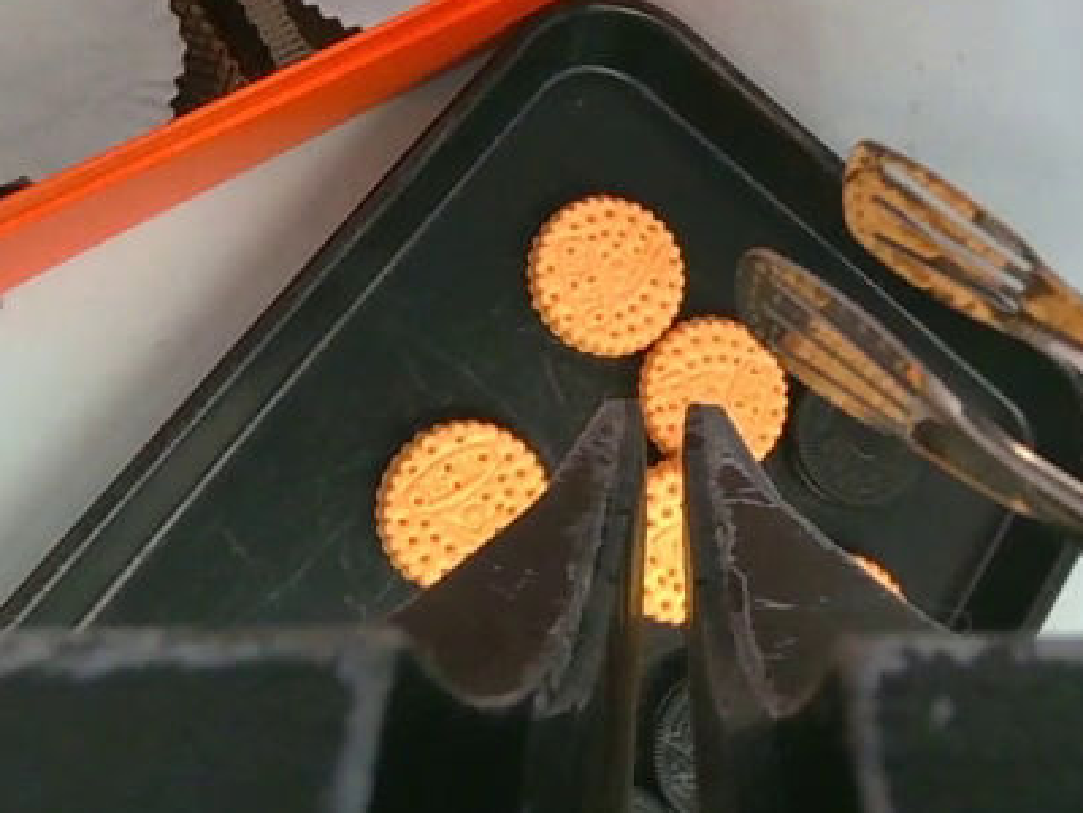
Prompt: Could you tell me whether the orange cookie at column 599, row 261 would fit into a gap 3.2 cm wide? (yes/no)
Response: No

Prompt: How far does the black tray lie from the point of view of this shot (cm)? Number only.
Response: 33.9

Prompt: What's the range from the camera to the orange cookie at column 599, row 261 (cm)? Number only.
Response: 35.2

